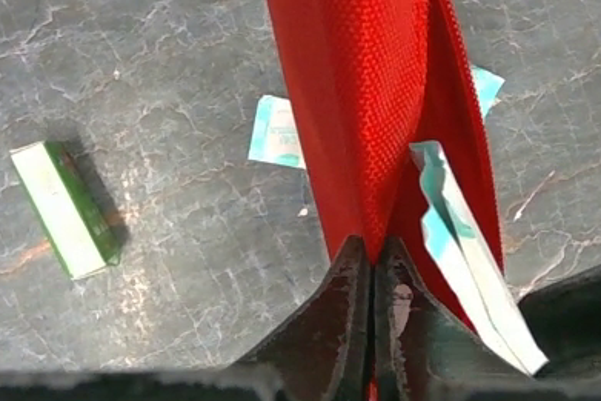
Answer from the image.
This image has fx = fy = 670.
Length of the green box seen at x=80, y=234? (in inches) A rough figure will do. Format: JSON
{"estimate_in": 2}
How much distance separates the camera from the green box seen at x=80, y=234? (in inches) A rough figure will do. Format: JSON
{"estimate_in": 11}
Judging from the image, how far is the red fabric first-aid pouch seen at x=360, y=8 from the green box seen at x=80, y=234? (in inches) A rough figure will do. Format: JSON
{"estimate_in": 8}
